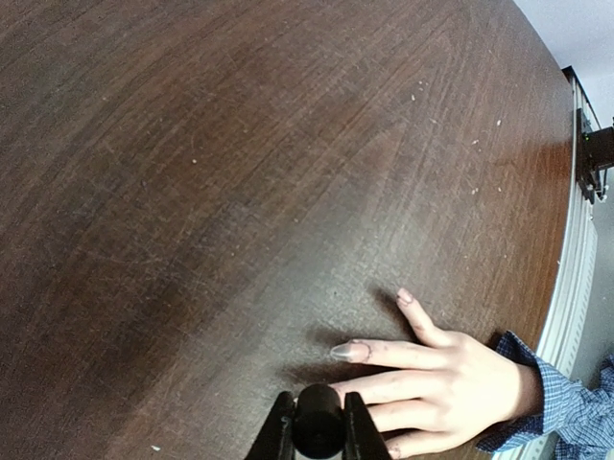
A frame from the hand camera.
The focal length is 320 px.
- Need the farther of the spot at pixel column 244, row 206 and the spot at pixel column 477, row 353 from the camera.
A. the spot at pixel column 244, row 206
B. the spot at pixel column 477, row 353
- B.
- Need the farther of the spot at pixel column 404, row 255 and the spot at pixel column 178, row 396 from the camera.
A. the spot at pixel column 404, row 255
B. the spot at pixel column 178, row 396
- A.
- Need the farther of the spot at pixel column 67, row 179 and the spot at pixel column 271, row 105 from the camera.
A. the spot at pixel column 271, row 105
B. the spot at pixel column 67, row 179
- A.
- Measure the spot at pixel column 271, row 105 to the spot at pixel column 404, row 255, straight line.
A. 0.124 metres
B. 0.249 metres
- A.
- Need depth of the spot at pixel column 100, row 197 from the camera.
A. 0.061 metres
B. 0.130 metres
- B.
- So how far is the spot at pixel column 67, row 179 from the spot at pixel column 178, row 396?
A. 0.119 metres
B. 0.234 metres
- A.
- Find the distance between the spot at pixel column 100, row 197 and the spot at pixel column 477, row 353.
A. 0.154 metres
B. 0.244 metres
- B.
